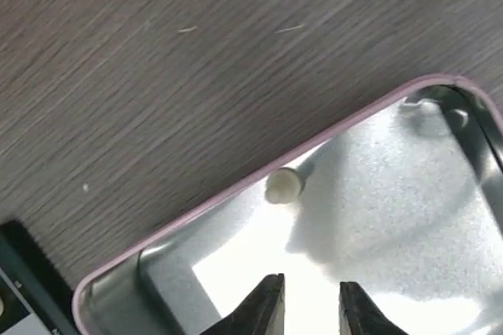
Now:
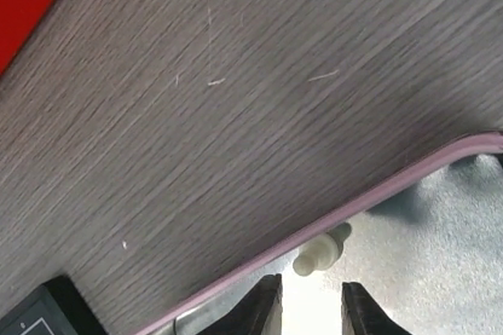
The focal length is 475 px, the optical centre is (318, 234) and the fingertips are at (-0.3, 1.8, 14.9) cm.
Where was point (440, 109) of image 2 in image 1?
[392, 62]
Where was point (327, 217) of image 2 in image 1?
[289, 154]
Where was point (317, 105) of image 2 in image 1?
[283, 55]
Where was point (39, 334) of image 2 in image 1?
out of view
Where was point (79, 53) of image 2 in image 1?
out of view
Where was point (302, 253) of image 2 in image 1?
[268, 188]
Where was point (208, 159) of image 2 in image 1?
[177, 102]
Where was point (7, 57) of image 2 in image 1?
out of view
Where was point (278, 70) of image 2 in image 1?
[248, 21]
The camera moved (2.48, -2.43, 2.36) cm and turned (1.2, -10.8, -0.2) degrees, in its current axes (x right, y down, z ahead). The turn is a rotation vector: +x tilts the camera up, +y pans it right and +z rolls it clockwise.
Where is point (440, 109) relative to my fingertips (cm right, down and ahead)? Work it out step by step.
Same point in image 1: (392, 62)
Lens distortion: small
Corrected for the turn = (392, 62) rotated by (-1.2, 10.8, 0.2) degrees = (487, 66)
Shift in x = 487 - 440 = 47 px
Pixels from centre = 487 - 318 = 169 px
Depth = (focal length · move right - pixels from centre · move ahead) / shift = (475 · 2.48 - 169 · 2.36) / 47 = (1178 - 398.84) / 47 = 779.16 / 47 = 16.6 cm
Right of the camera = (x - centre x) · depth / focal length = (440 - 318) · 16.6 / 475 = 4.3 cm
Down from the camera = (y - centre y) · depth / focal length = (109 - 234) · 16.6 / 475 = -4.4 cm
Offset = (right, down, depth) - fingertips = (4.3, -4.4, 16.6) - (-0.3, 1.8, 14.9) = (4.6, -6.2, 1.7) cm
Is that point where the fingertips would close? no
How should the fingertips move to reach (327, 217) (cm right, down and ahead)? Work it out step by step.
Same point in image 1: (289, 154)
Lens distortion: small
Corrected for the turn = (289, 154) rotated by (-1.2, 10.8, 0.2) degrees = (379, 164)
Shift in y = 164 - 217 = -53 px
Pixels from centre = 164 - 234 = -70 px
Depth = (focal length · move down - pixels from centre · move ahead) / shift = (475 · (-2.43) - (-70) · 2.36) / (-53) = (-1154.25 - (-165.2)) / (-53) = -989.05 / (-53) = 18.7 cm
Right of the camera = (x - centre x) · depth / focal length = (327 - 318) · 18.7 / 475 = 0.4 cm
Down from the camera = (y - centre y) · depth / focal length = (217 - 234) · 18.7 / 475 = -0.7 cm
Offset = (right, down, depth) - fingertips = (0.4, -0.7, 18.7) - (-0.3, 1.8, 14.9) = (0.7, -2.5, 3.8) cm
Is that point where the fingertips would close? no
